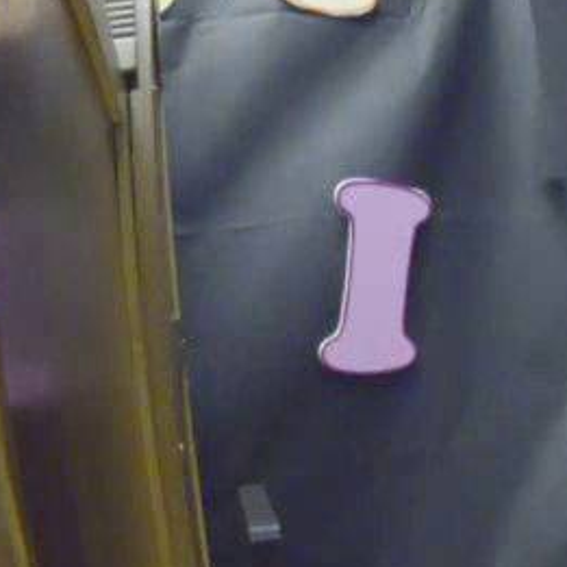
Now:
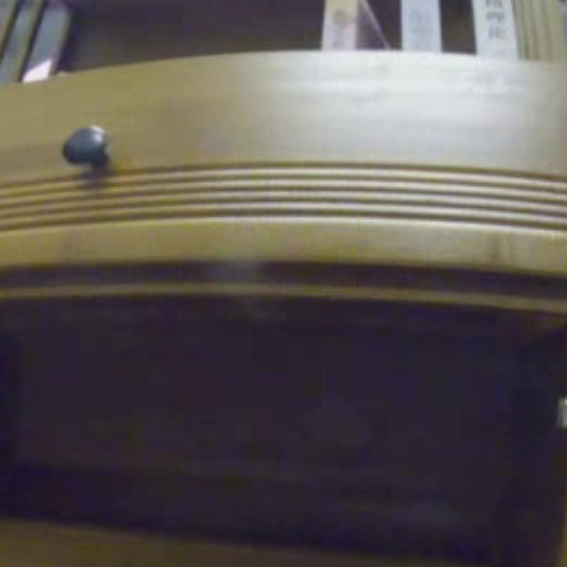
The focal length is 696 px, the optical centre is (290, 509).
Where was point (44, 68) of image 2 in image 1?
out of view
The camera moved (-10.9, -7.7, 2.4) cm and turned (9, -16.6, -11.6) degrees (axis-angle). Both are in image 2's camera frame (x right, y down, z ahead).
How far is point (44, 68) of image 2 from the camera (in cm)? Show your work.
Same point in image 1: out of view, so can't triangulate
Depth by eye ~ 63.3 cm
